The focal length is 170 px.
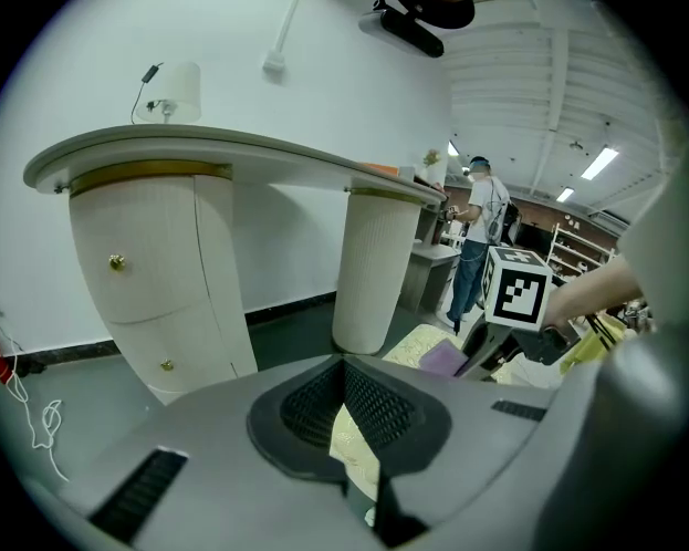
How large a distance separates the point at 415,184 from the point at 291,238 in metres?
0.634

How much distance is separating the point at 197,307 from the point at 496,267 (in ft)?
1.534

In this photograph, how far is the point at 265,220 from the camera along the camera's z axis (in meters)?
0.712

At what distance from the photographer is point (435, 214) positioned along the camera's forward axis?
4.981 feet

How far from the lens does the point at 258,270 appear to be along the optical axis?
77.7 cm

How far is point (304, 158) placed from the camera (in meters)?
0.251

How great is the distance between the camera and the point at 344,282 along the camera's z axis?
2.246 feet

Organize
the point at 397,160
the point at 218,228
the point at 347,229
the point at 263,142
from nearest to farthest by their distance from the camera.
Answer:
1. the point at 263,142
2. the point at 218,228
3. the point at 347,229
4. the point at 397,160

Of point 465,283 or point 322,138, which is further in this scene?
point 465,283

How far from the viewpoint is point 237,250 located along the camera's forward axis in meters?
0.677

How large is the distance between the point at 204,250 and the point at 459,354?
46.4 centimetres

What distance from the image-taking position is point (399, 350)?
0.296 metres

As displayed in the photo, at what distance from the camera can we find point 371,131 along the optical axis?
0.857 metres

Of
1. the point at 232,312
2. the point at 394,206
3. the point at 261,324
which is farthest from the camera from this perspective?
the point at 261,324

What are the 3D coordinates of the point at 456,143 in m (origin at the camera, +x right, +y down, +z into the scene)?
(2.401, -2.822, 2.626)

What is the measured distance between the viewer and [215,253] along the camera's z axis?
287mm

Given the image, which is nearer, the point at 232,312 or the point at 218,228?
the point at 218,228

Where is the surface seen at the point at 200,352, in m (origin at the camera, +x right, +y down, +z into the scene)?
(-0.314, 0.170, 0.279)

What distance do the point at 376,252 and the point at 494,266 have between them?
0.438 metres

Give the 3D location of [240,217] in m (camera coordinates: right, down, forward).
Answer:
(-0.450, -0.252, 0.634)

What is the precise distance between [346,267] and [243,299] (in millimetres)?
561

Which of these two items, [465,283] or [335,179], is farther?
[465,283]

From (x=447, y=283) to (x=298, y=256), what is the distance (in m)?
1.532
